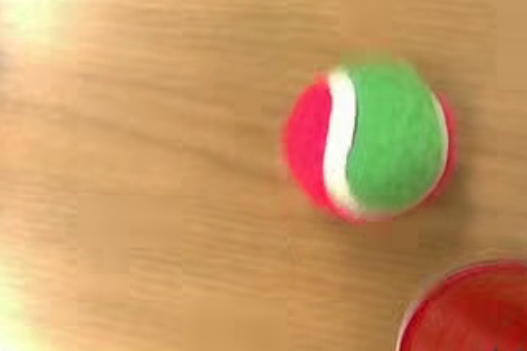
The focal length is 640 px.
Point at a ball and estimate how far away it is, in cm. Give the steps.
Pixel: (368, 138)
Opposite edges: (304, 191), (434, 93)
Size in the image = √((434 - 304)² + (191 - 93)²) = 163 px
Real size ≈ 6.1 cm
Distance = focal length × real size / size in the image = 640 × 6.1 / 163 = 24.0 cm
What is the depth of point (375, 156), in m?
0.234
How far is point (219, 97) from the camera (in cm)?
30.6
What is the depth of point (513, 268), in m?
0.276
